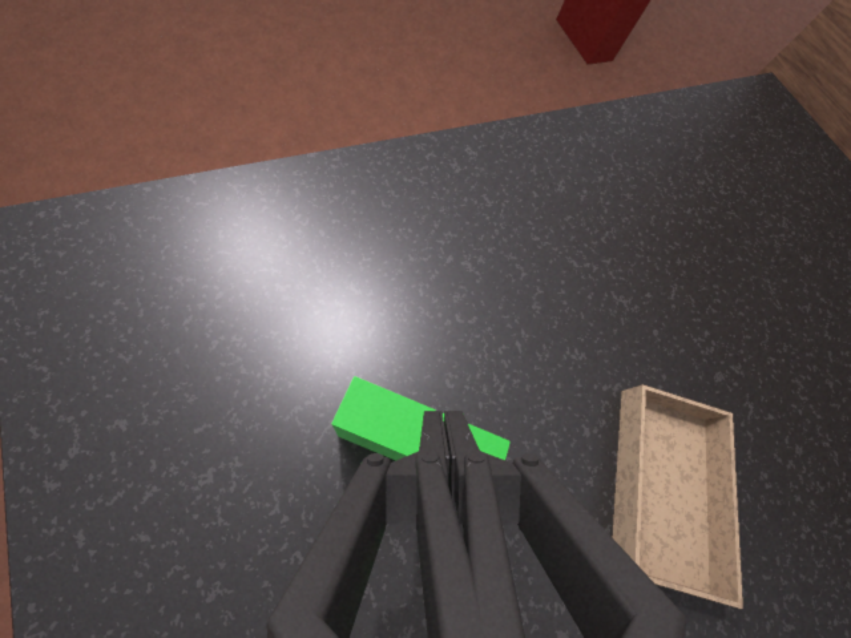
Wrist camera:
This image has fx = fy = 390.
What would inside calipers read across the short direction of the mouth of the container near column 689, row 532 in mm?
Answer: 64
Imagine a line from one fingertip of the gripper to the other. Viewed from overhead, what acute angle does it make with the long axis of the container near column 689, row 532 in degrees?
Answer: 75
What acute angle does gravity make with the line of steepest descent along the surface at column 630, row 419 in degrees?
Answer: 0
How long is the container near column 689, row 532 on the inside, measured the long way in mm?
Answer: 114
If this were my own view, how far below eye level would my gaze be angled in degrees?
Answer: 67
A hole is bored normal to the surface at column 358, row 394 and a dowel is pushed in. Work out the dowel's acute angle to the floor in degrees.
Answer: 90
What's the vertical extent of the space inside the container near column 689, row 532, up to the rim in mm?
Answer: 21
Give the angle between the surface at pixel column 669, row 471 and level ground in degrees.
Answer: 0
